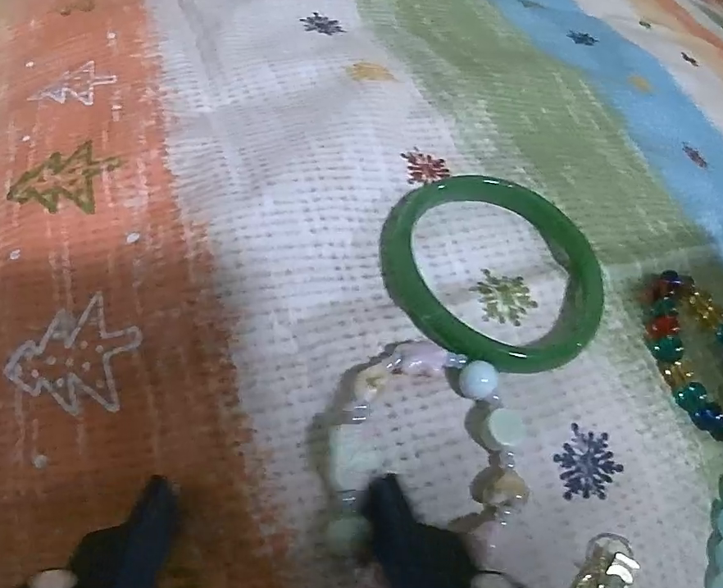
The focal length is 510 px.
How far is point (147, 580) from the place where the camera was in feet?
0.256

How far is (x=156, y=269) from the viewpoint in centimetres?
14.0

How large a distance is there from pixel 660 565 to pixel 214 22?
0.296 metres

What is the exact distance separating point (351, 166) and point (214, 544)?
13.1cm

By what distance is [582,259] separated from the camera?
0.559ft

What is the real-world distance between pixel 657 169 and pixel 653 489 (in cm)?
17.0

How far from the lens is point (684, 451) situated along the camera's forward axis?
5.43 inches

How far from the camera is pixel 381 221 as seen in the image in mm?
165

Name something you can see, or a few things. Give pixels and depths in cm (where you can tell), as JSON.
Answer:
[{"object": "cloth", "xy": [116, 253], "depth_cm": 14.1}, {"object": "bangle", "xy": [493, 274]}]

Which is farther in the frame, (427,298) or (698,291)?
(698,291)

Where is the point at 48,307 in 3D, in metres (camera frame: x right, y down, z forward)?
(-0.091, 0.002, 0.127)

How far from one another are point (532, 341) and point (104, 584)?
0.432 ft

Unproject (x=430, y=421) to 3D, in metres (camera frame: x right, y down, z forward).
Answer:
(0.019, 0.033, 0.129)

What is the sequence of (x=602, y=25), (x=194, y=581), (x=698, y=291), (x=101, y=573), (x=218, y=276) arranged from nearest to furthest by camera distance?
(x=101, y=573) → (x=194, y=581) → (x=218, y=276) → (x=698, y=291) → (x=602, y=25)

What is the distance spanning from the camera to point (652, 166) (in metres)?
0.226

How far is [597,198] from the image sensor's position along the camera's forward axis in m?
0.199

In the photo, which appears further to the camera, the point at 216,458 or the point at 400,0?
the point at 400,0

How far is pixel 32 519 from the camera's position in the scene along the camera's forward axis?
94 millimetres
